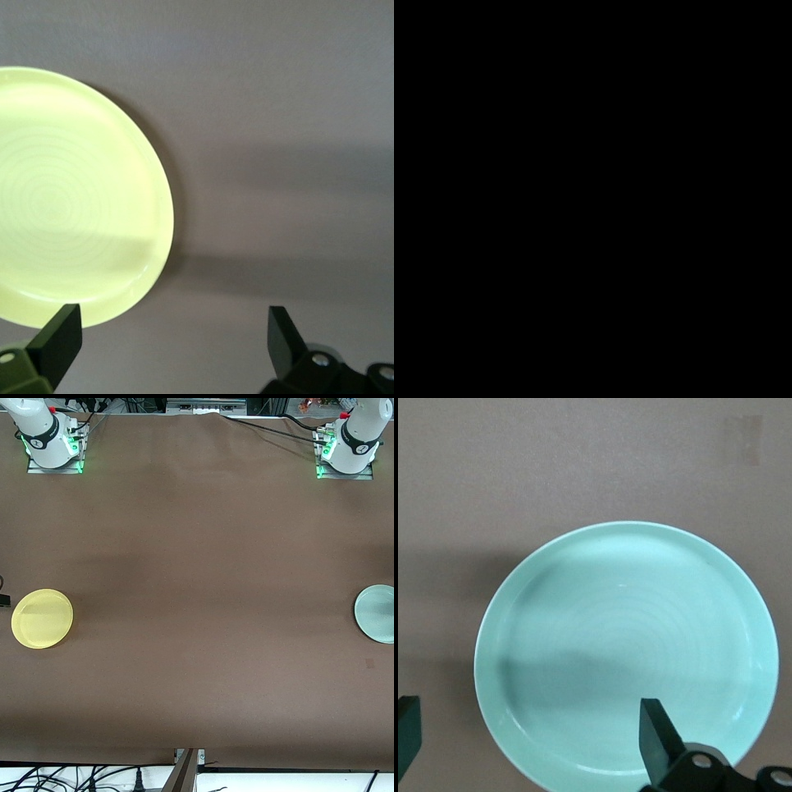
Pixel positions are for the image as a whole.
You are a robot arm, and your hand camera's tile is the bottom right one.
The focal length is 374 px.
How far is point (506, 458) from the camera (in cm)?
22.5
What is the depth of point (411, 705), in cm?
14.1
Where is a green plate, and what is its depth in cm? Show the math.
Pixel: (623, 654)
Edges: (477, 694), (770, 616)
Size in pixels = sqrt((770 - 477)^2 + (694 - 616)^2) = 303 px
Actual size ≈ 18.3 cm
Distance = focal length * actual size / size in pixels = 374 * 18.3 / 303 = 22.6 cm
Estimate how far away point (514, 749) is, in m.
0.240
